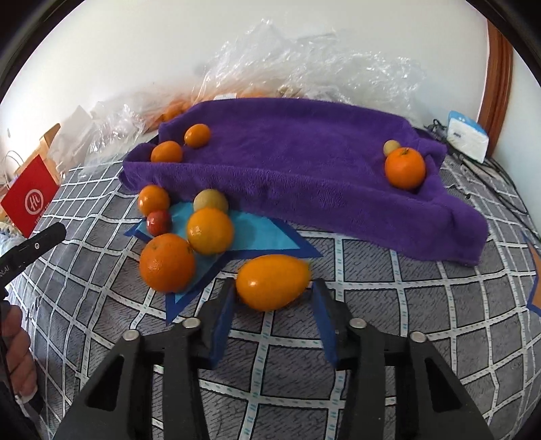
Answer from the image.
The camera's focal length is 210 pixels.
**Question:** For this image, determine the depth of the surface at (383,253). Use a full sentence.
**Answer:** Looking through the camera, the surface at (383,253) is about 0.14 m away.

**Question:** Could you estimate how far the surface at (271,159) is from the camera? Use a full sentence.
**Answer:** From where the picture was taken, the surface at (271,159) is about 0.21 m away.

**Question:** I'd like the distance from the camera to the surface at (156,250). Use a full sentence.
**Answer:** The distance between the lens and the surface at (156,250) is 0.11 m.

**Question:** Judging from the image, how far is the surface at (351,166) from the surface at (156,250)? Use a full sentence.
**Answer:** The real-world distance between the surface at (351,166) and the surface at (156,250) is approximately 0.19 m.

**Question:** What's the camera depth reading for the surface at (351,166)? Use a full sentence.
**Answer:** The surface at (351,166) sits 0.20 m from the camera.

